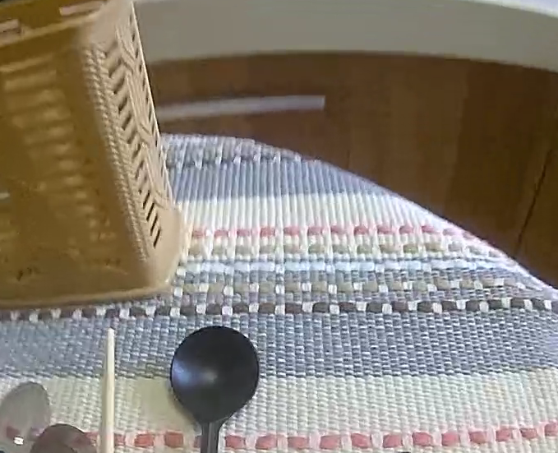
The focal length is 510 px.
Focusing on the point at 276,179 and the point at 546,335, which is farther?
the point at 276,179

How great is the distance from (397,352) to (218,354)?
83mm

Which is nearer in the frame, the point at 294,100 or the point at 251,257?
the point at 251,257

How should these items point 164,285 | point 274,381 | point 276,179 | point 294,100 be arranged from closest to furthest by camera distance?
point 274,381 → point 164,285 → point 276,179 → point 294,100

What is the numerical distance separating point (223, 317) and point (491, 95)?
0.311 meters

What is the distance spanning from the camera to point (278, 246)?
0.905 feet

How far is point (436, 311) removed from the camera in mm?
240

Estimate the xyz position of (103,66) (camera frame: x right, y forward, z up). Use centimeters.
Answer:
(-6.2, 17.5, 6.2)

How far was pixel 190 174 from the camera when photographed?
1.078ft

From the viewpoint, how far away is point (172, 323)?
23.9 cm

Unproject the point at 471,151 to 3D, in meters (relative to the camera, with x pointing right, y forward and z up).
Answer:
(0.177, 0.441, 0.074)

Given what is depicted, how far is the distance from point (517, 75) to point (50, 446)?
0.427m

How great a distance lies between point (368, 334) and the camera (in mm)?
232

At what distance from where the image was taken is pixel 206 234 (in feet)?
0.931

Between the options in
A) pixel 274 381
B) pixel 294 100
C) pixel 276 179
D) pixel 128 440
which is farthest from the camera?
pixel 294 100

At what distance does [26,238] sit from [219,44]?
196 millimetres

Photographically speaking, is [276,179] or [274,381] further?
[276,179]

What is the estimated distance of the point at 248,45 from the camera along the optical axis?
0.343 meters

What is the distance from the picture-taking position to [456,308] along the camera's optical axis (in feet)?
0.789

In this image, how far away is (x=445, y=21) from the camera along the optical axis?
339 mm

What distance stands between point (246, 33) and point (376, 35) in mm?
92

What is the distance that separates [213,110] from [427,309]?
0.747 feet

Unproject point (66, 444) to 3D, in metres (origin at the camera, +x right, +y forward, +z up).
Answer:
(-0.084, 0.175, -0.085)
